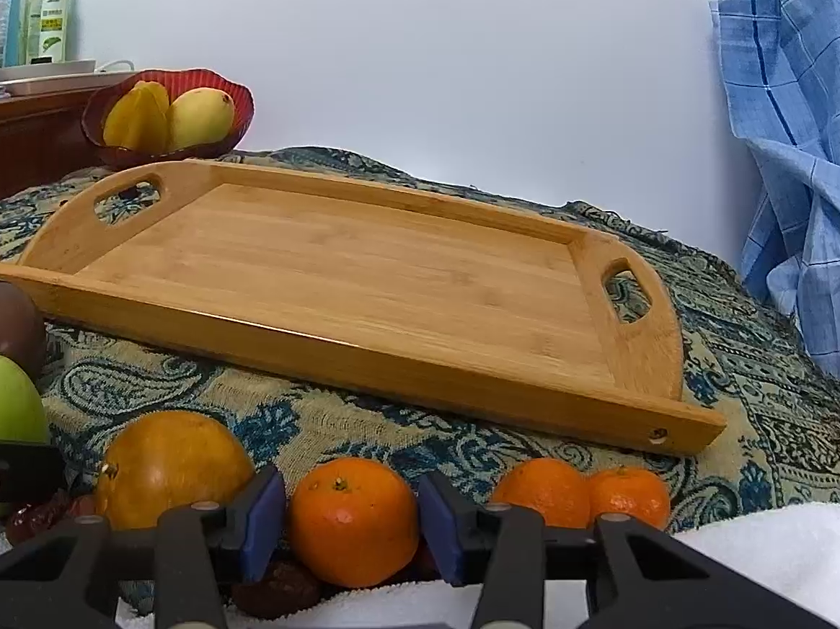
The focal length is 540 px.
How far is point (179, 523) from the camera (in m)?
0.089
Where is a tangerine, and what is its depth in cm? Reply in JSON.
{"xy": [355, 521], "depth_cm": 13.0}
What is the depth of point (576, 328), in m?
0.285
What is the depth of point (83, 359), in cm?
22.7
